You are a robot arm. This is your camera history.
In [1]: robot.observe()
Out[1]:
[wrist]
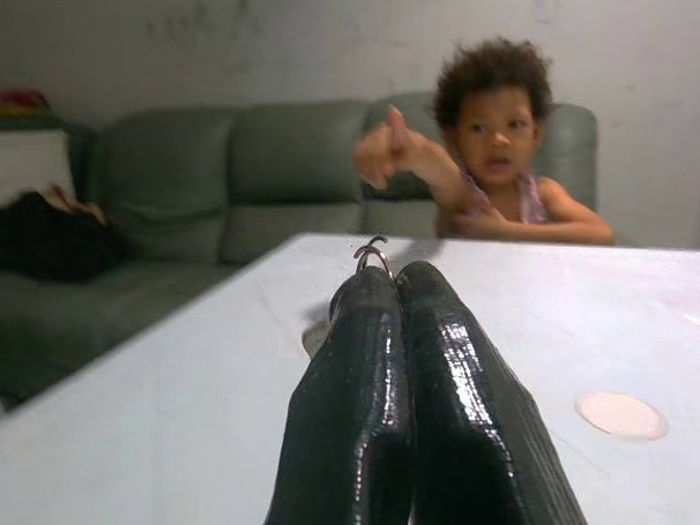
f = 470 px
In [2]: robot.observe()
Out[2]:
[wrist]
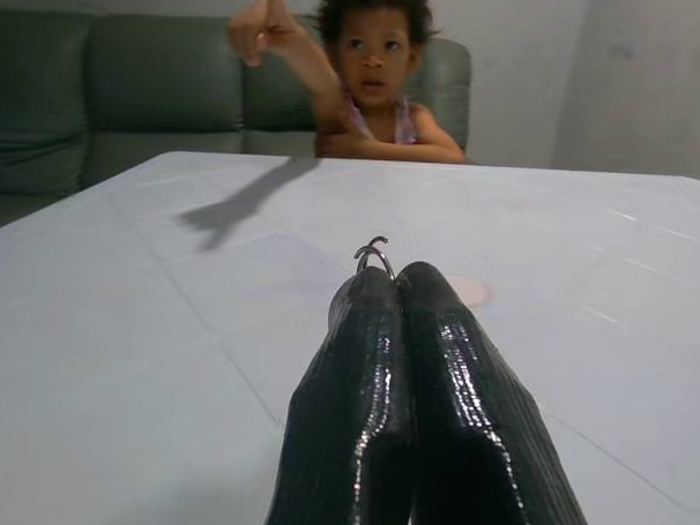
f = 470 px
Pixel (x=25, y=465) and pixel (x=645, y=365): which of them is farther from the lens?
pixel (x=645, y=365)
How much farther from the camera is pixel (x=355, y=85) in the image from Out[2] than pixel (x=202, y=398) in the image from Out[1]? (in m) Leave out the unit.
0.515
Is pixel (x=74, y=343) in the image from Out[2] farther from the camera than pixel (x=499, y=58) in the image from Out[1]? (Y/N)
N
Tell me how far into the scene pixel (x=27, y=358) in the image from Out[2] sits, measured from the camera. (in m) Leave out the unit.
0.234
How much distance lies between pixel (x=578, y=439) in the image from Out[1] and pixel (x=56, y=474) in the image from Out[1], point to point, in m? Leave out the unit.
0.292
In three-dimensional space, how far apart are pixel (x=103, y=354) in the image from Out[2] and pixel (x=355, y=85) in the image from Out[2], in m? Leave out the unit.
0.711
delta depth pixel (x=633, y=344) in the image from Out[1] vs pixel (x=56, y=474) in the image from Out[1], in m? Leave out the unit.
0.117
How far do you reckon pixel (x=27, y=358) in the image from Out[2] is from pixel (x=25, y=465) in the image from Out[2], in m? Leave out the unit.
0.077
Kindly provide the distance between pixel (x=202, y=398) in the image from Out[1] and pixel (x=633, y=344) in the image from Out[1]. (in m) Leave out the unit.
0.333
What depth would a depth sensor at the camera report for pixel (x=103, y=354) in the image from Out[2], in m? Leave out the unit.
0.239
